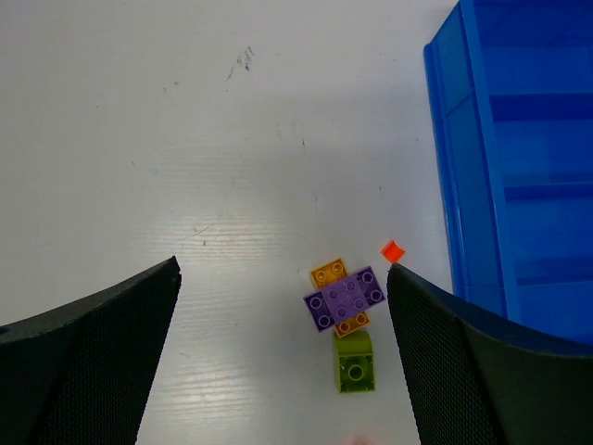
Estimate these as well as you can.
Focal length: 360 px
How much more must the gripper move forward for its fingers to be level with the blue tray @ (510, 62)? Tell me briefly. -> Approx. 296mm.
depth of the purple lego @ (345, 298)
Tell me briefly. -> It's roughly 300mm from the lens.
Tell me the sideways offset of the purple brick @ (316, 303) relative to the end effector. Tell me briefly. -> Estimate: 23mm right.
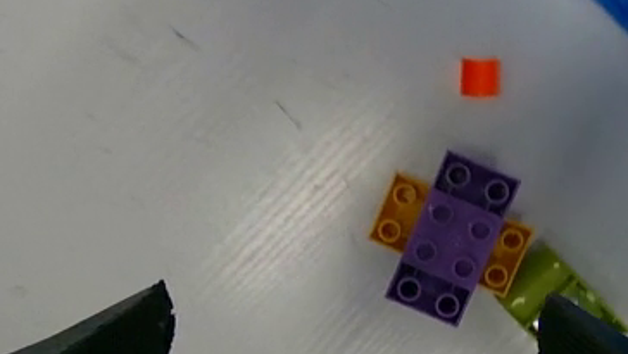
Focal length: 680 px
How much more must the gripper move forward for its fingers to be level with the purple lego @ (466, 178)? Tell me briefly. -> Approx. 102mm.
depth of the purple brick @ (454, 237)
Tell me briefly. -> It's roughly 264mm from the lens.
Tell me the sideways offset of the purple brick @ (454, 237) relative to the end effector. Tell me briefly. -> Estimate: 35mm right.
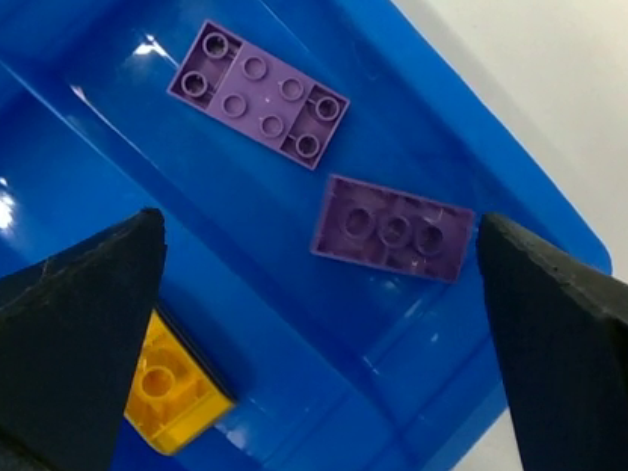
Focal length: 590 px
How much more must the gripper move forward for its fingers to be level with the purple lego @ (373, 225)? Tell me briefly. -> Approx. 46mm.
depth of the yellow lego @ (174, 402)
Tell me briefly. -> It's roughly 224mm from the lens.
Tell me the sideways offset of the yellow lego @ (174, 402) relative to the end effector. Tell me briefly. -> Estimate: 58mm left.
